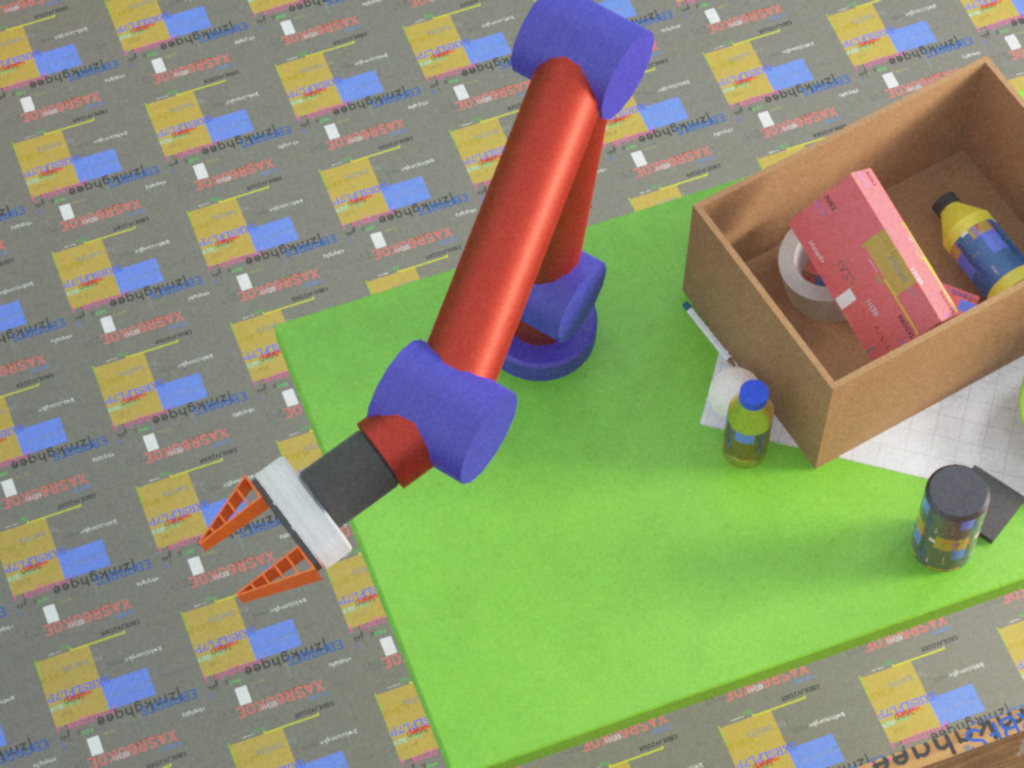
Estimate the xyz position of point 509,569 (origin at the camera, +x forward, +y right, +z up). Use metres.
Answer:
(3.006, -0.003, -0.193)

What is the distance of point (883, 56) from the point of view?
13.923 feet

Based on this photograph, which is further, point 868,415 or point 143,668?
point 143,668

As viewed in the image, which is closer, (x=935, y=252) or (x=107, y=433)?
(x=935, y=252)

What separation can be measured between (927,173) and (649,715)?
732 millimetres

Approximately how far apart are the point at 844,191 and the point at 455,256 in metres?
1.140

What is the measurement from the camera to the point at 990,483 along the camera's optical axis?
3.053 meters

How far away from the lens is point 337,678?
12.258 feet

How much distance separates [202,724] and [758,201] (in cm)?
109.7

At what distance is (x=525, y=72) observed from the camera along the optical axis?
9.142 feet

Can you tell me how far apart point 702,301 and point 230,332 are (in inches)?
41.03

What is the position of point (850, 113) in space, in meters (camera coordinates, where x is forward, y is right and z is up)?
(4.192, 0.491, 0.392)

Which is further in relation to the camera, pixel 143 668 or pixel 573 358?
pixel 143 668

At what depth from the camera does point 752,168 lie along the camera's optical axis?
13.588 ft

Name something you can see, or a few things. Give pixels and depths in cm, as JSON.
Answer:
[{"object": "pencil", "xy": [708, 333], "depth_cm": 314.3}, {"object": "bottle", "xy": [748, 426], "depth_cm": 299.2}]

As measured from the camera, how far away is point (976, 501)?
291.5 centimetres

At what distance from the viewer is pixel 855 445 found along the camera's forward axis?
3078 mm

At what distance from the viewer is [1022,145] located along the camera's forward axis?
314.1cm
